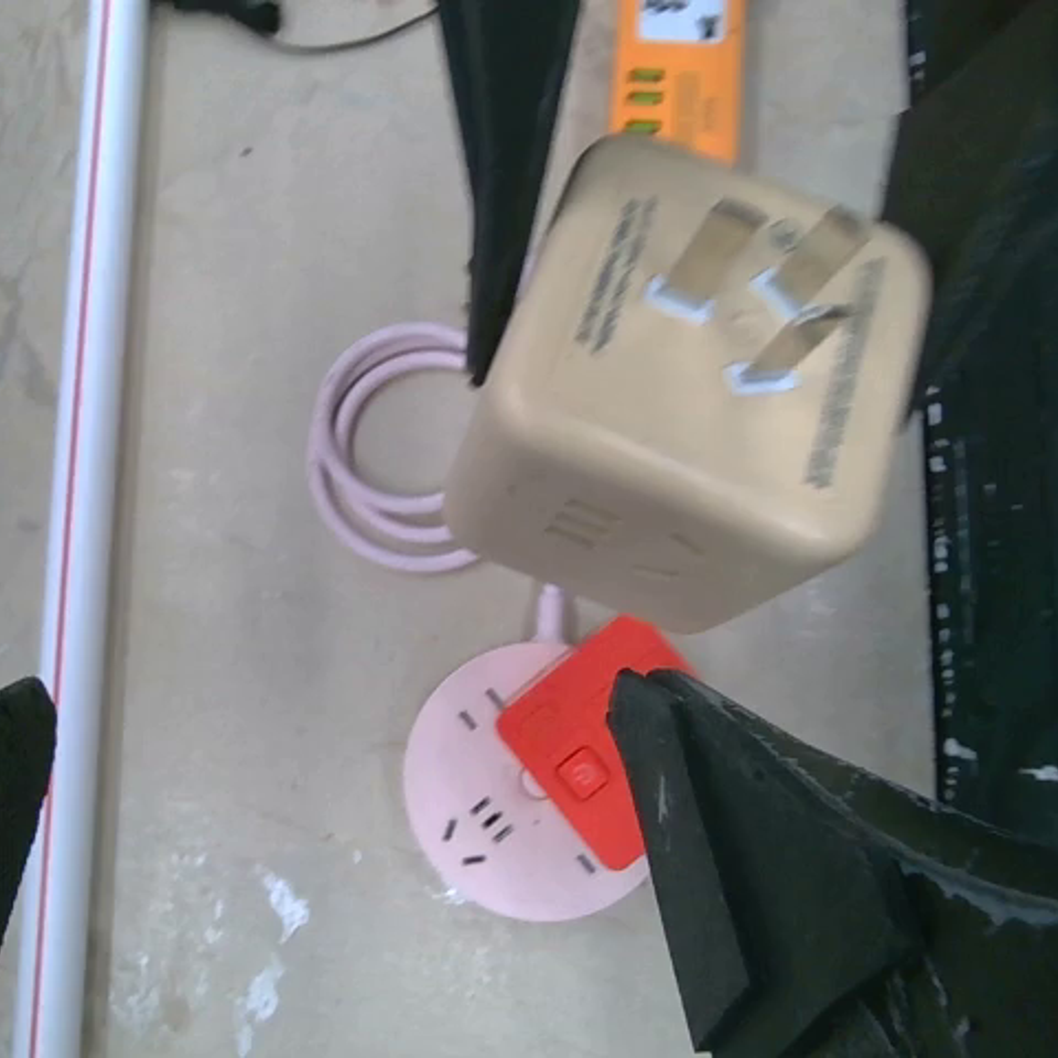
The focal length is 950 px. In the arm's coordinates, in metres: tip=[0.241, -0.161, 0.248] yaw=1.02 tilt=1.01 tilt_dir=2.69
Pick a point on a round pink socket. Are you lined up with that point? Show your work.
Round pink socket: at (508, 854)
Where the gripper would land if lowered vertically: (464, 690)
Offset right in the image ≈ 0.015 m
Offset up in the image ≈ -0.059 m
Image right, in the arm's axes = (cos(yaw), sin(yaw)) = (cos(1.02), sin(1.02)) = (0.523, 0.852)
Image up, in the arm's axes = (-sin(yaw), cos(yaw)) = (-0.852, 0.523)
Move = offset right · image right + offset up · image up = 0.015 · (0.523, 0.852) + (-0.059) · (-0.852, 0.523) = (0.058, -0.018) m
New position = tip + move = (0.241, -0.161) + (0.058, -0.018) = (0.299, -0.179) m
Distance to move = √(0.058² + (-0.018)²) = 0.061 m
Lined up (within 0.02 m)? 0.061 ≥ 0.02, so no
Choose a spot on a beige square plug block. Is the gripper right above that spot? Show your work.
Beige square plug block: at (671, 468)
Where the gripper would land if lowered vertically: (464, 690)
Offset right in the image ≈ 0.047 m
Offset up in the image ≈ 0.030 m
Image right, in the arm's axes = (cos(yaw), sin(yaw)) = (cos(1.02), sin(1.02)) = (0.523, 0.852)
Image up, in the arm's axes = (-sin(yaw), cos(yaw)) = (-0.852, 0.523)
Move = offset right · image right + offset up · image up = 0.047 · (0.523, 0.852) + 0.030 · (-0.852, 0.523) = (-0.001, 0.056) m
New position = tip + move = (0.241, -0.161) + (-0.001, 0.056) = (0.240, -0.105) m
Distance to move = √((-0.001)² + 0.056²) = 0.056 m
Lined up (within 0.02 m)? 0.056 ≥ 0.02, so no
